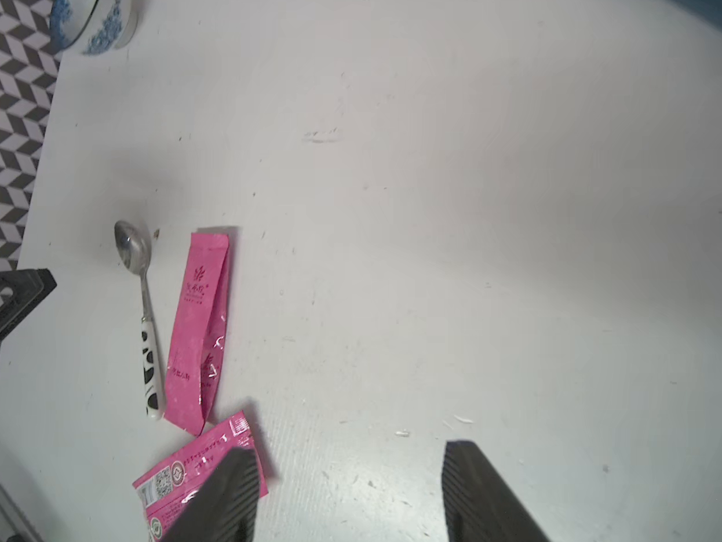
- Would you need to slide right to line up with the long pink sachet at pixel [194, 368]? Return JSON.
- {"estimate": false}
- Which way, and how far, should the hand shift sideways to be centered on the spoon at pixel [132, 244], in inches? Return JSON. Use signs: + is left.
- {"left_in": 6.9}
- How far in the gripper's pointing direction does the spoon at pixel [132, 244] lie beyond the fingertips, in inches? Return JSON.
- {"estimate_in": 10.3}
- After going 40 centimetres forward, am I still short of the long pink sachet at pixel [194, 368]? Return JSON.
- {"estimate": false}
